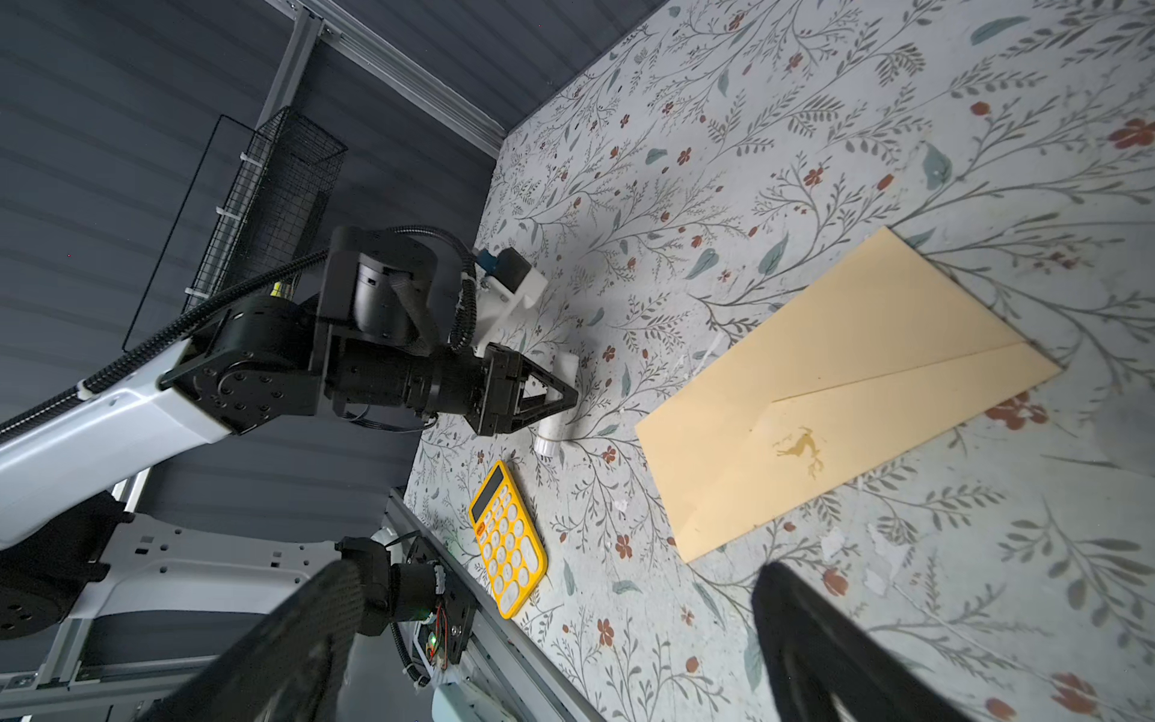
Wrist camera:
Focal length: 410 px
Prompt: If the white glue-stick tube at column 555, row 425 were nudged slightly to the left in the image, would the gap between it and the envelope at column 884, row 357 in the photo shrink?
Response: no

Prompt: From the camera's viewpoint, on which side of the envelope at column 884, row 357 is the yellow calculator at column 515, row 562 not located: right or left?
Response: right

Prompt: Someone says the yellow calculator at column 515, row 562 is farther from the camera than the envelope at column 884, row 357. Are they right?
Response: yes

